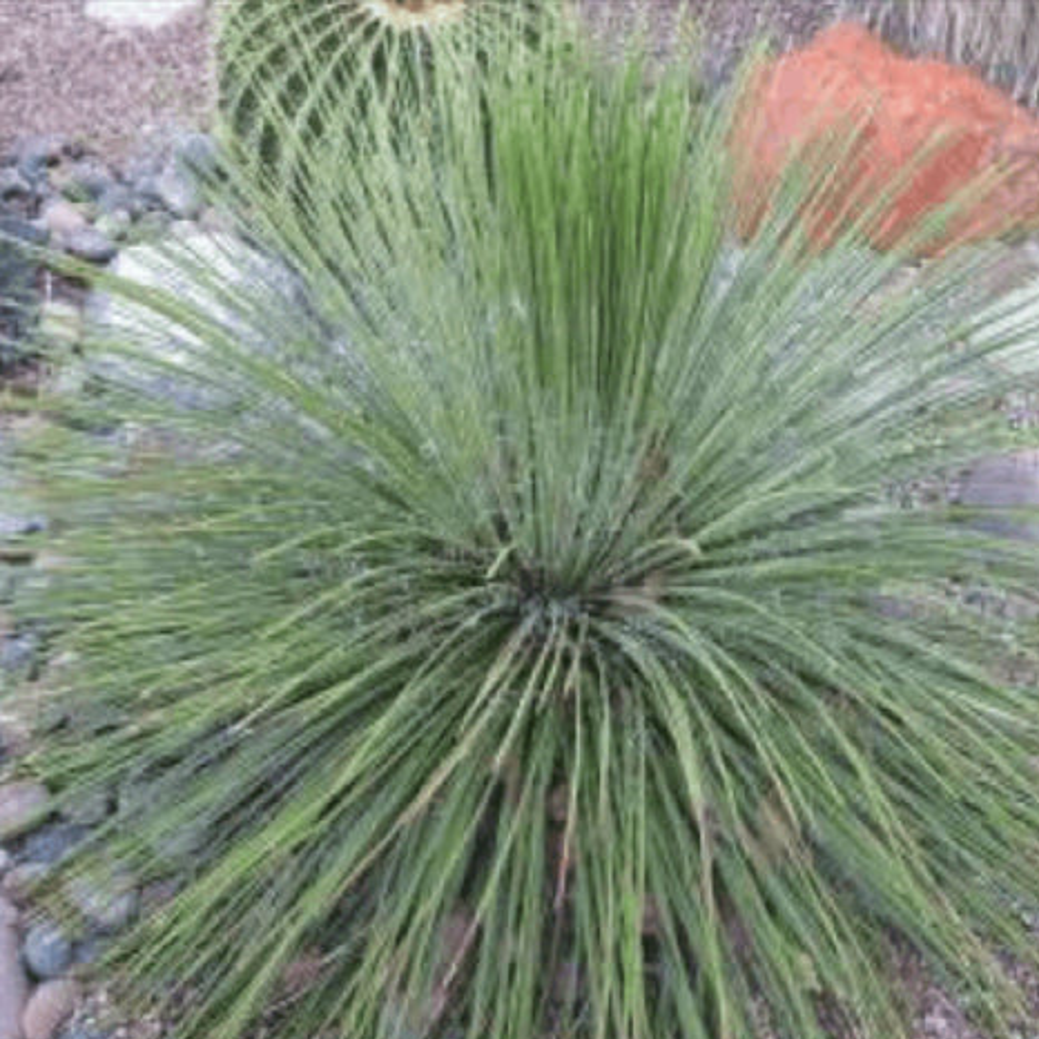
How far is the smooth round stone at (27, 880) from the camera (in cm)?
202.5
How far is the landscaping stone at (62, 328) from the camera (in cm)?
260.1
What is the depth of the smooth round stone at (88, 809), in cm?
205.1
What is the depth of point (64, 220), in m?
3.047
